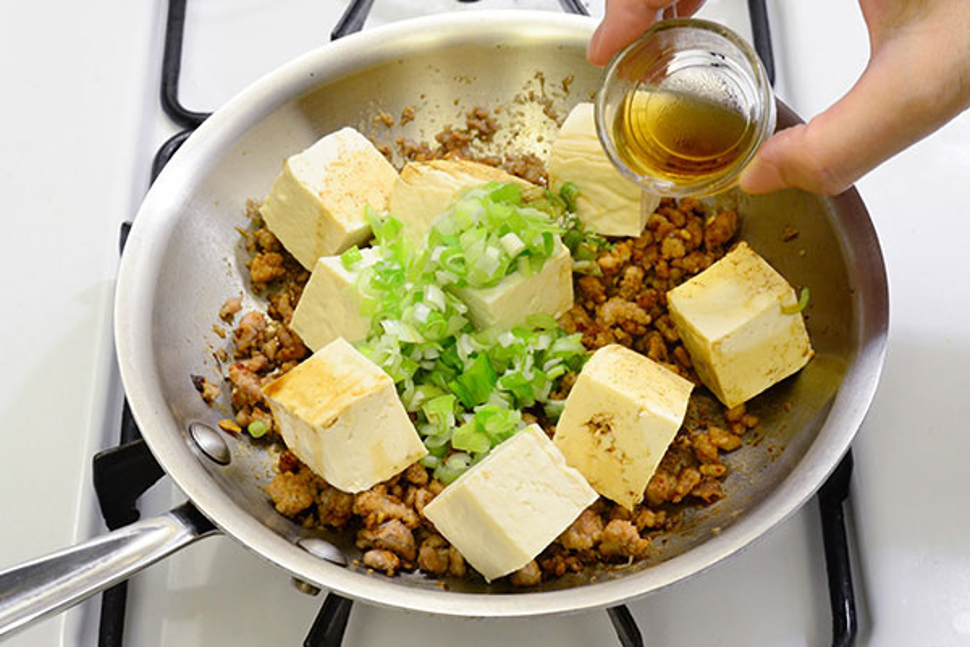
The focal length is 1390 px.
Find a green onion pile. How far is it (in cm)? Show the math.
Position in the image: (442, 332)
Edge pixels: (445, 481), (490, 183)
Apparent size = √((490 - 445)² + (481 - 183)²) = 301 px
Actual size ≈ 10.5 cm
Distance from the camera = focal length × actual size / apparent size = 1390 × 10.5 / 301 = 48.5 cm
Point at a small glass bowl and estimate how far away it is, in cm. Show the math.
Position in the image: (694, 75)
Edge pixels: (603, 81), (773, 105)
Apparent size = √((773 - 603)² + (105 - 81)²) = 172 px
Actual size ≈ 6.0 cm
Distance from the camera = focal length × actual size / apparent size = 1390 × 6.0 / 172 = 48.5 cm
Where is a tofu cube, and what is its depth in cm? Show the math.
Position in the image: (511, 503)
Edge pixels: (453, 544), (568, 466)
Apparent size = √((568 - 453)² + (544 - 466)²) = 139 px
Actual size ≈ 4.4 cm
Distance from the camera = focal length × actual size / apparent size = 1390 × 4.4 / 139 = 44.0 cm
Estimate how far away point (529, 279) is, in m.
0.487
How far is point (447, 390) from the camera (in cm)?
48.7
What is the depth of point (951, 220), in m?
0.528
